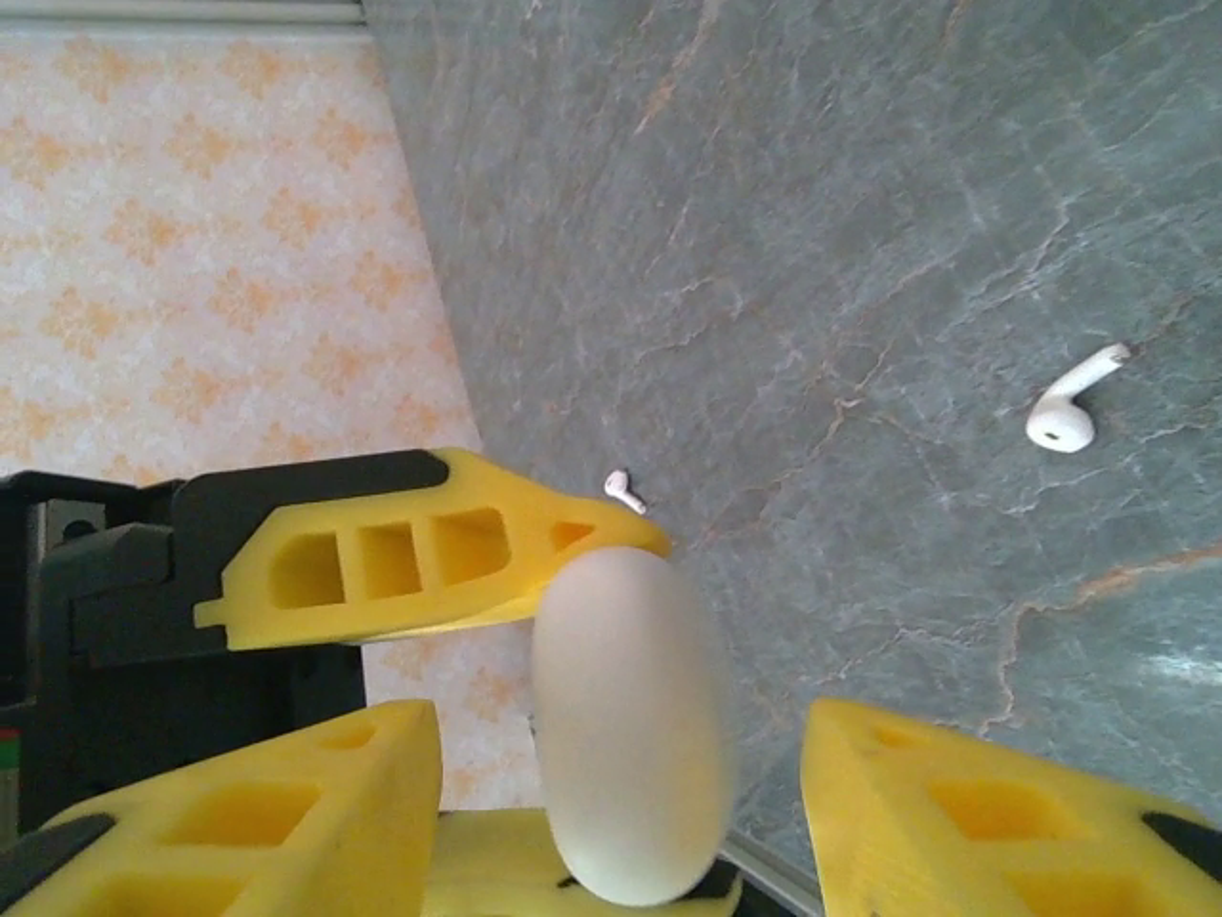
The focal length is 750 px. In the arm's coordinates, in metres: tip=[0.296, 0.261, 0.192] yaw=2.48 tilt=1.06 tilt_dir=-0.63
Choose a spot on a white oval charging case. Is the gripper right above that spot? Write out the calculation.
White oval charging case: pixel (631, 734)
Spot straight below the gripper: (621, 733)
Offset right in the image ≈ 0.004 m
Offset up in the image ≈ 0.004 m
Image right, in the arm's axes = (cos(yaw), sin(yaw)) = (cos(2.48), sin(2.48)) = (-0.789, 0.614)
Image up, in the arm's axes = (-sin(yaw), cos(yaw)) = (-0.614, -0.789)
Move = offset right · image right + offset up · image up = 0.004 · (-0.789, 0.614) + 0.004 · (-0.614, -0.789) = (-0.006, -0.001) m
New position = tip + move = (0.296, 0.261) + (-0.006, -0.001) = (0.290, 0.260) m
Distance to move = √((-0.006)² + (-0.001)²) = 0.006 m
Lined up (within 0.02 m)? 0.006 < 0.02, so yes
